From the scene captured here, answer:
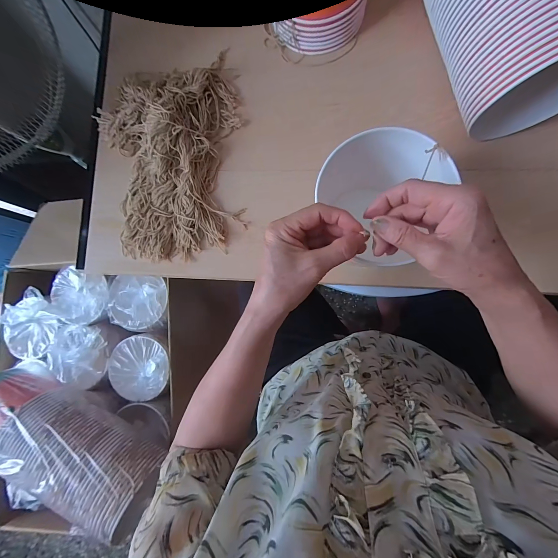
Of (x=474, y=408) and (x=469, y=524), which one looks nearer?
(x=469, y=524)

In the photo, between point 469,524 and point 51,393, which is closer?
point 469,524

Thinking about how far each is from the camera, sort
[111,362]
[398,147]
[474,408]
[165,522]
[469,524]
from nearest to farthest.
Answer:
[469,524] → [165,522] → [398,147] → [474,408] → [111,362]

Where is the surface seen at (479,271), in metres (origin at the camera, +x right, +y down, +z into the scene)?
(0.159, -0.006, 0.208)

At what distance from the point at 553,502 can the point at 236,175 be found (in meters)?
0.549

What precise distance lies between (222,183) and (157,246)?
16.2 centimetres

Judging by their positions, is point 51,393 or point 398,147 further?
point 51,393

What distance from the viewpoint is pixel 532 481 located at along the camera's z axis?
20.3 cm

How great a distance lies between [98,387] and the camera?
688 millimetres

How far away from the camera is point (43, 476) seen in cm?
49.9

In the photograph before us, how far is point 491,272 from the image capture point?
0.208m

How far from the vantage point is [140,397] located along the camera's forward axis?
0.666m

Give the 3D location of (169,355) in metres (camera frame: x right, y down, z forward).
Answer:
(-0.279, 0.196, 0.671)

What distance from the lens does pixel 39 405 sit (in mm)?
570

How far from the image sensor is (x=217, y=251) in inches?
18.09

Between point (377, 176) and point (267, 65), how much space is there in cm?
32.9

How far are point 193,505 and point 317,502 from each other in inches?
4.98

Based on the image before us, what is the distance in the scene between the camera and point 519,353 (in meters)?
0.262

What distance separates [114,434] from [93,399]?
0.183 meters

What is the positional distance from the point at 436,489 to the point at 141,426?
712mm

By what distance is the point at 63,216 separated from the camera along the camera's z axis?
3.030 feet

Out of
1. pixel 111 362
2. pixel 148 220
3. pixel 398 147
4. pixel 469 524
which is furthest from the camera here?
pixel 111 362

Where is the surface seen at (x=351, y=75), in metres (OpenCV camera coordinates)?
(0.132, -0.372, 0.482)
